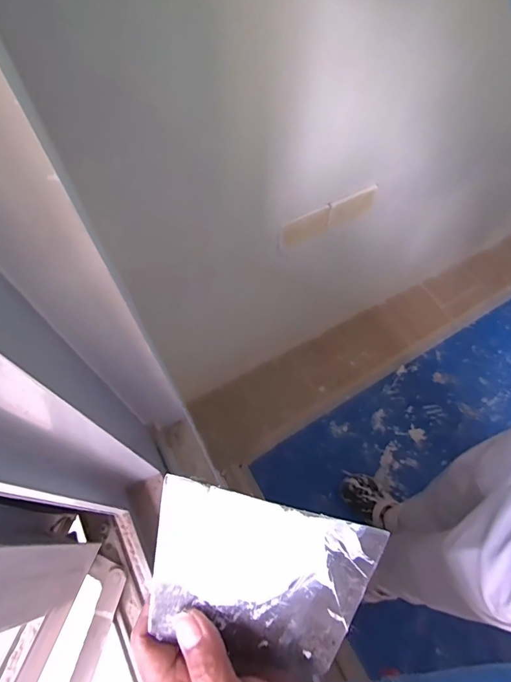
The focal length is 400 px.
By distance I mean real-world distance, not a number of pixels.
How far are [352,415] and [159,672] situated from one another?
3.900 feet

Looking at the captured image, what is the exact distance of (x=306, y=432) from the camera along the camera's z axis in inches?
51.85

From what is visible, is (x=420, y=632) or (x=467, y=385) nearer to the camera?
(x=420, y=632)

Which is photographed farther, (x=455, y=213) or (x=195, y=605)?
(x=455, y=213)

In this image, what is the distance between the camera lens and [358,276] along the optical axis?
1.653 m

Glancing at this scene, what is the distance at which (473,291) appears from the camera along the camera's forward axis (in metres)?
1.566

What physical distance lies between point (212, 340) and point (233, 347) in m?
0.089

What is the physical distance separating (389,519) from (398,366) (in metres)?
0.537

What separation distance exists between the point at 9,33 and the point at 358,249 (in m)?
1.283

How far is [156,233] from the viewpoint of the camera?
1.406 m

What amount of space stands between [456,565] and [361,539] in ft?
1.459

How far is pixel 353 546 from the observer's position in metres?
0.259

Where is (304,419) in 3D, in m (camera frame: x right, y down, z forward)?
(0.165, 0.262, 1.346)

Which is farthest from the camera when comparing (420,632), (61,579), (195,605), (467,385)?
(467,385)

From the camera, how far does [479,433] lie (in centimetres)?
132.7

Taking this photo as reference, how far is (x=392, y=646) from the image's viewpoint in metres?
1.102

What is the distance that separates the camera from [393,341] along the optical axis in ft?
5.023

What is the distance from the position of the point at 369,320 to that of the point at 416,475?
0.580 m

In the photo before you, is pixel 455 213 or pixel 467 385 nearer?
pixel 467 385

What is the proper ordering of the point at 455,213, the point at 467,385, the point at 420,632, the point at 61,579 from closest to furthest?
the point at 61,579, the point at 420,632, the point at 467,385, the point at 455,213

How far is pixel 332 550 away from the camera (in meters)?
0.256

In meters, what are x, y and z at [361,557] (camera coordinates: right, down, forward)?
(0.068, 0.139, 0.259)

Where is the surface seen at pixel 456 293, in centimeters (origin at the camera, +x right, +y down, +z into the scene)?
(78.2, -18.6, 156.6)
